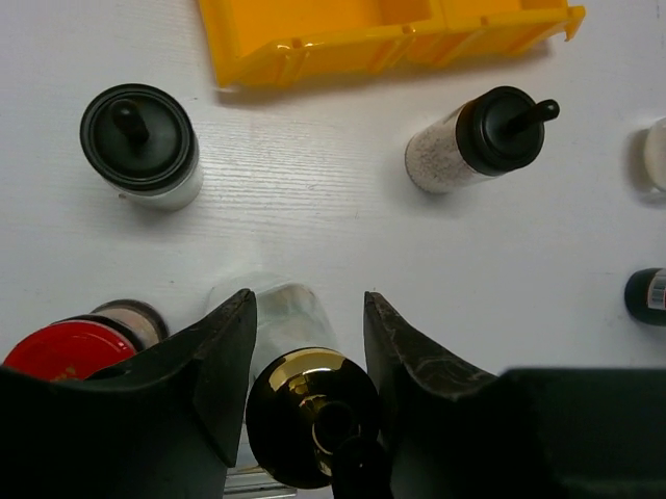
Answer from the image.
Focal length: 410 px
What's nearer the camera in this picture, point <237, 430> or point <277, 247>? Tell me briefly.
Point <237, 430>.
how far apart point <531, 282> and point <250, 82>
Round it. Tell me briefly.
Straight line: 34 cm.
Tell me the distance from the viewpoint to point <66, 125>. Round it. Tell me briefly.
Somewhere near 32 cm.
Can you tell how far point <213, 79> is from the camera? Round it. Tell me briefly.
Looks like 35 cm.
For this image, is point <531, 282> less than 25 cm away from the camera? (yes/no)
No.
